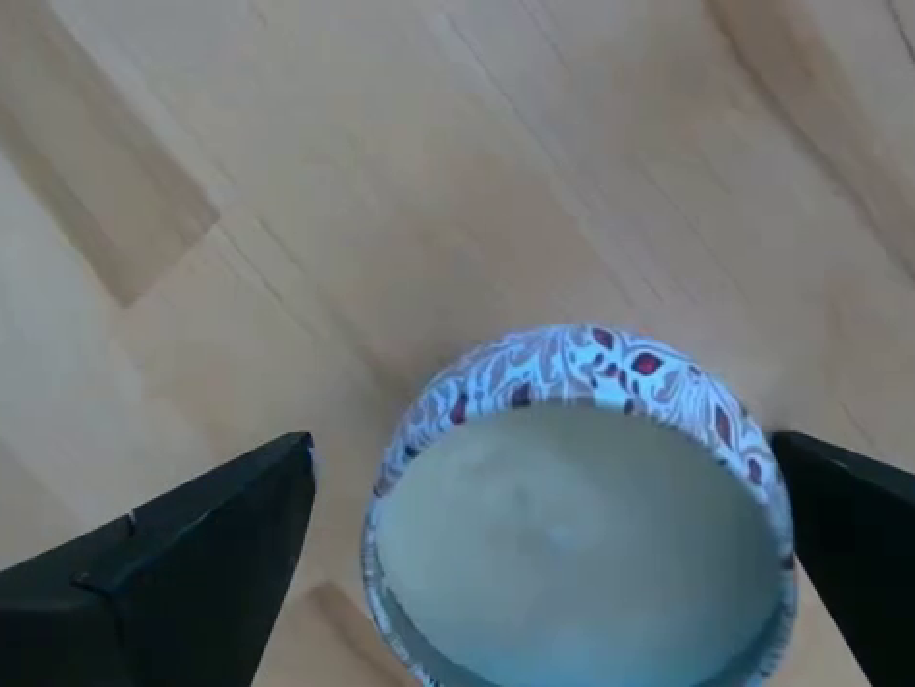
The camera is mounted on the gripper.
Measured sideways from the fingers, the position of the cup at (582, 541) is three millimetres to the right.
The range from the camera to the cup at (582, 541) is ninety-nine millimetres.
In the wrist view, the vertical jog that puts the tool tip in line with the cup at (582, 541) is eight millimetres down.
